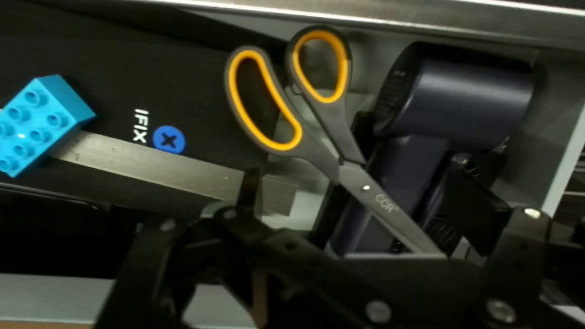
Is the metal strip seen at x=183, y=173 further away from the camera than the point at x=230, y=73? Answer: yes
Nearer to camera: the point at x=54, y=305, or the point at x=325, y=272? Answer: the point at x=325, y=272
is the point at x=199, y=247 behind the point at x=291, y=286 depth-wise Answer: yes
How far into the scene is the point at x=146, y=245, counting from the camera? Answer: 9.6 centimetres
